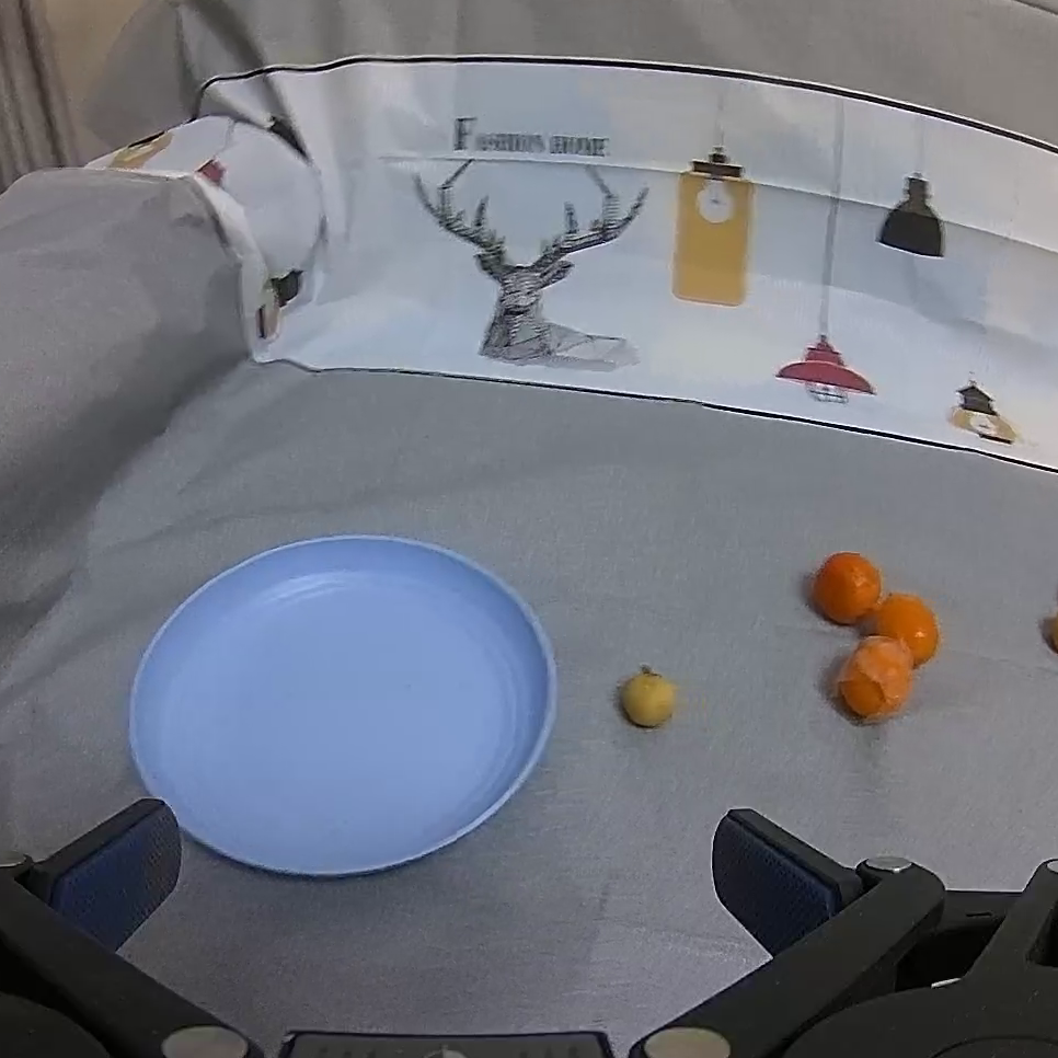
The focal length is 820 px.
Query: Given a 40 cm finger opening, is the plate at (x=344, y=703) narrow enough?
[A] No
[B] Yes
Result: [B] Yes
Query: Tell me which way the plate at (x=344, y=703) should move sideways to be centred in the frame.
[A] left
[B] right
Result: [B] right
